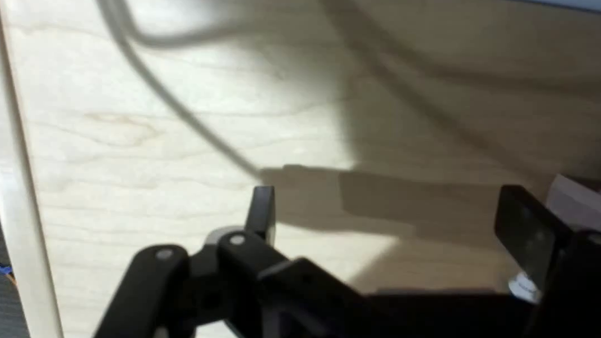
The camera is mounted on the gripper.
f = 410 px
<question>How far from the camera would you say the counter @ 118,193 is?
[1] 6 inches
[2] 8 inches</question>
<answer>2</answer>
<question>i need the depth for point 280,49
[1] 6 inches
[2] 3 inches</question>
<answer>1</answer>
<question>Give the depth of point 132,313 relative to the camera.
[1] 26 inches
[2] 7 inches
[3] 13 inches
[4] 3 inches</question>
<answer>4</answer>
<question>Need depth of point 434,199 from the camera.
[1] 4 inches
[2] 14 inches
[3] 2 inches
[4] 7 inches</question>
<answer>4</answer>
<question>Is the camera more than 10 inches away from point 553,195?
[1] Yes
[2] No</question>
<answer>2</answer>
